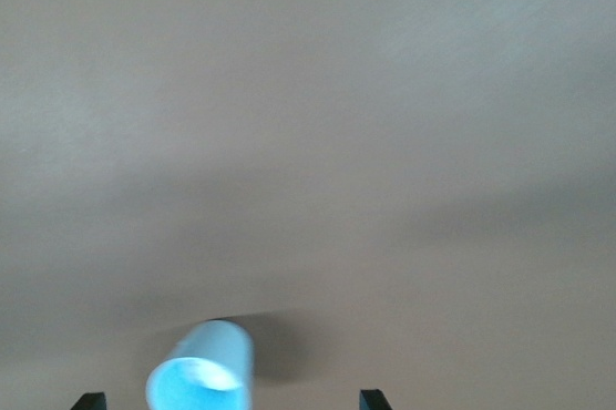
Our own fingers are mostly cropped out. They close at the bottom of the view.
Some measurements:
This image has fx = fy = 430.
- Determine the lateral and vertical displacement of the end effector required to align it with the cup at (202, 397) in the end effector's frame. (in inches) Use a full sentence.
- To line the gripper up with the cup at (202, 397) in its own frame, it should move 1.5 in to the left and 3.5 in down.
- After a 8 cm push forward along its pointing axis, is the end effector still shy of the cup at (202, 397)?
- Yep.
